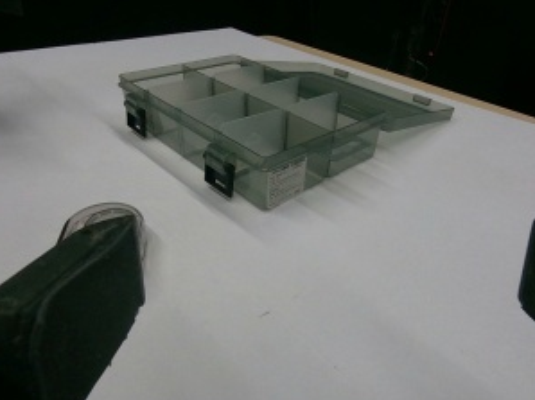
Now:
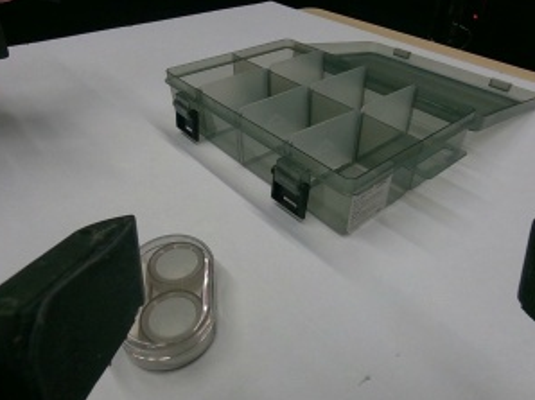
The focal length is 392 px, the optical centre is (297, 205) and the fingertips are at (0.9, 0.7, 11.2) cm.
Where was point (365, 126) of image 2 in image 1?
[291, 123]
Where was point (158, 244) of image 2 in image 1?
[96, 210]
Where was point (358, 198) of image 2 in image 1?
[274, 175]
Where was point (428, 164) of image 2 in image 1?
[338, 152]
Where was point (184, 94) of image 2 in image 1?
[133, 95]
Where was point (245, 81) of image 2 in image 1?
[191, 88]
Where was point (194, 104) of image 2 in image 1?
[142, 104]
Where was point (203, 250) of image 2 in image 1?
[135, 214]
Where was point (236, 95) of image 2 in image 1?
[181, 98]
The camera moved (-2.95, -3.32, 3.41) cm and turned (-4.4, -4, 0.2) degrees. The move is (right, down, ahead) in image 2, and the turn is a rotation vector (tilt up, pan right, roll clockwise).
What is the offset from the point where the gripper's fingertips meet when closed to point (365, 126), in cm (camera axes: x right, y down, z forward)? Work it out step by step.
In image 1: (291, 123)
Lens distortion: small
Without the rotation = (291, 123) rotated by (4.4, 4, -0.2) degrees = (318, 91)
Shift in x = 318 - 365 = -47 px
Pixels from centre = 318 - 297 = 21 px
Depth = (focal length × move right - pixels from centre × move ahead) / shift = (392 × (-2.95) - 21 × 3.41) / (-47) = (-1156.4 - 71.61) / (-47) = -1228.01 / (-47) = 26.1 cm
Right of the camera = (x - centre x) × depth / focal length = (365 - 297) × 26.1 / 392 = 4.5 cm
Down from the camera = (y - centre y) × depth / focal length = (126 - 205) × 26.1 / 392 = -5.3 cm
Offset = (right, down, depth) - fingertips = (4.5, -5.3, 26.1) - (0.9, 0.7, 11.2) = (3.6, -6.0, 14.9) cm
Would closing now pinch that exact spot? no
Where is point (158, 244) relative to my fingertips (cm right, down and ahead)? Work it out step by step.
In image 1: (96, 210)
Lens distortion: small
Without the rotation = (96, 210) rotated by (4.4, 4, -0.2) degrees = (129, 181)
Shift in y = 181 - 244 = -63 px
Pixels from centre = 181 - 205 = -24 px
Depth = (focal length × move down - pixels from centre × move ahead) / shift = (392 × (-3.32) - (-24) × 3.41) / (-63) = (-1301.44 - (-81.84)) / (-63) = -1219.6 / (-63) = 19.4 cm
Right of the camera = (x - centre x) × depth / focal length = (158 - 297) × 19.4 / 392 = -6.9 cm
Down from the camera = (y - centre y) × depth / focal length = (244 - 205) × 19.4 / 392 = 1.9 cm
Offset = (right, down, depth) - fingertips = (-6.9, 1.9, 19.4) - (0.9, 0.7, 11.2) = (-7.8, 1.2, 8.2) cm
Would closing now pinch that exact spot? no
